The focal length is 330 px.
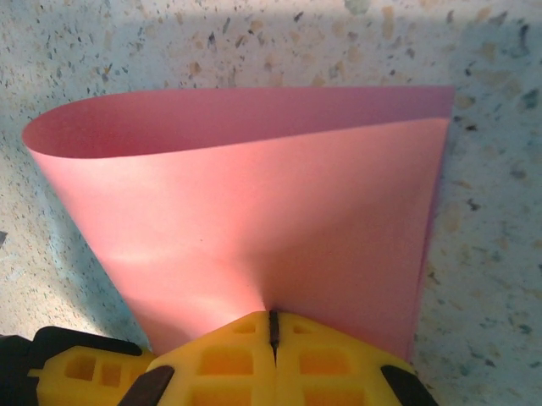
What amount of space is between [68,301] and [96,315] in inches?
1.17

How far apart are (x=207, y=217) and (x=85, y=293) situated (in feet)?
0.400

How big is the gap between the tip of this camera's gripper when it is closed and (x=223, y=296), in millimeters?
18

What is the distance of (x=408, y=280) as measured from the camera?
2.67 inches

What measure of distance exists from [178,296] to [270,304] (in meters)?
0.035

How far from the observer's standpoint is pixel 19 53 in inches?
5.15

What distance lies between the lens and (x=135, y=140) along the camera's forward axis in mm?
87

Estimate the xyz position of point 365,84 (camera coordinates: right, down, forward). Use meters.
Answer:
(0.017, -0.023, 0.061)

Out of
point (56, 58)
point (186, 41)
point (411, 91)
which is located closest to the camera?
point (411, 91)

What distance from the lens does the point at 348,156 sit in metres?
0.064

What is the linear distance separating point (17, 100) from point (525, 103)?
0.181m

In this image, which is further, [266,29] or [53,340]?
[53,340]

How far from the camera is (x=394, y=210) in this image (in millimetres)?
64

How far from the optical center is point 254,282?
89mm

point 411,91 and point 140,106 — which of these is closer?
point 411,91

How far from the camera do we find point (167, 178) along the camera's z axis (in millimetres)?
85

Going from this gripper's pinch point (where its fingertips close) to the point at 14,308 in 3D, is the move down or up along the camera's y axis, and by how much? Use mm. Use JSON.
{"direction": "down", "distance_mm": 45}

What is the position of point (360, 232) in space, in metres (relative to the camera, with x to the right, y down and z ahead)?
(0.018, 0.005, 0.069)

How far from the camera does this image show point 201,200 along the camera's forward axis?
0.083m

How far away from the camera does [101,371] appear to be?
122mm

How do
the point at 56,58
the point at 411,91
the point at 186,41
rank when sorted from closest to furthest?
1. the point at 411,91
2. the point at 186,41
3. the point at 56,58

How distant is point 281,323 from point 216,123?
0.165ft

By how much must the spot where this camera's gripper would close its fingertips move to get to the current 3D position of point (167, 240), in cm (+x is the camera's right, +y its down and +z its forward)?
(-3.2, -2.5, 0.3)

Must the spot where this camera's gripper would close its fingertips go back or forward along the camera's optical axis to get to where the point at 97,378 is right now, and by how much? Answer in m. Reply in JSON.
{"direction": "forward", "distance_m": 0.026}

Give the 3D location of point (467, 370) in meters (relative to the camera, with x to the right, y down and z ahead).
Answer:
(0.040, 0.034, 0.067)

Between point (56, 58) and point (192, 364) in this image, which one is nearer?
point (192, 364)

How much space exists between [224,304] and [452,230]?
6.6cm
